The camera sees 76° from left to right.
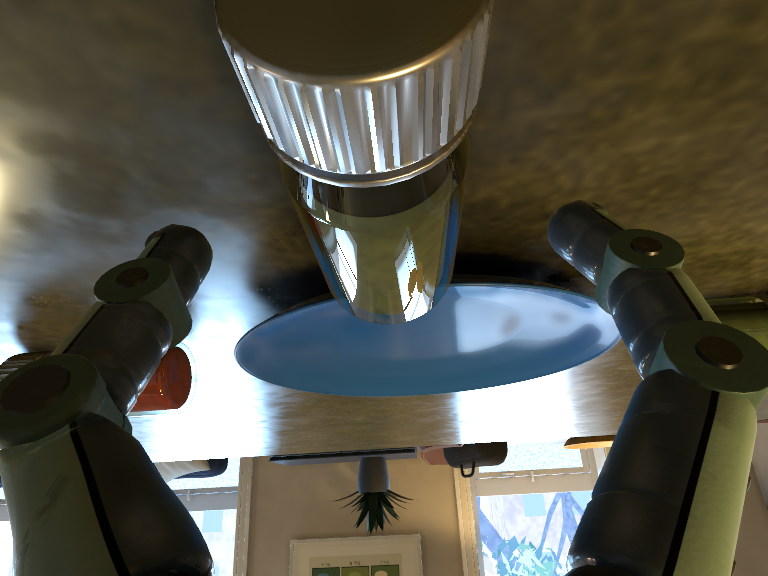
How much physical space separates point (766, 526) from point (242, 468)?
317.1cm

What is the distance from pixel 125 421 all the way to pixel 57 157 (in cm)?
10.2

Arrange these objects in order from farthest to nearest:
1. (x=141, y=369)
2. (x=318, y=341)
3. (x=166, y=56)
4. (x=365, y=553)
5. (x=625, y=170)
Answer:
1. (x=365, y=553)
2. (x=318, y=341)
3. (x=625, y=170)
4. (x=166, y=56)
5. (x=141, y=369)

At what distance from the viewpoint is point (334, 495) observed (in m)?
3.156

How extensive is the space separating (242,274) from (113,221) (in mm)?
55

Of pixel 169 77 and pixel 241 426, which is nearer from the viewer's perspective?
pixel 169 77

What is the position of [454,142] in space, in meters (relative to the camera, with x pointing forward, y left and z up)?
(0.085, -0.012, 0.025)

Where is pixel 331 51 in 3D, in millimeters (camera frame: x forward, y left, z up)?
(65, 7, 31)

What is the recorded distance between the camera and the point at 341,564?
9.777 feet

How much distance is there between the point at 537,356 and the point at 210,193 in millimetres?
225

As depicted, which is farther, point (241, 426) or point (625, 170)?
point (241, 426)

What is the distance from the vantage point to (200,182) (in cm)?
14.8

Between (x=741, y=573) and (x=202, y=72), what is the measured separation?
374.8 centimetres

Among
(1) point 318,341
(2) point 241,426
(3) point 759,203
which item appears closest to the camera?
(3) point 759,203

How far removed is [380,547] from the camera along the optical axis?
2.994 m

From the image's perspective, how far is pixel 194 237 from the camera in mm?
88

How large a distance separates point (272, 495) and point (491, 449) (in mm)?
1877

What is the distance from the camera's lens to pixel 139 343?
0.069 metres

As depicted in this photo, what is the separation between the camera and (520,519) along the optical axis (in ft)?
71.054

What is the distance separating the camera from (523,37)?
0.350ft

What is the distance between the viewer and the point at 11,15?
0.316 feet

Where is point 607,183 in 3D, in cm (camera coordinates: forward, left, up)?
(15.9, -7.2, 3.4)

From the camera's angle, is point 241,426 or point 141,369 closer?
point 141,369
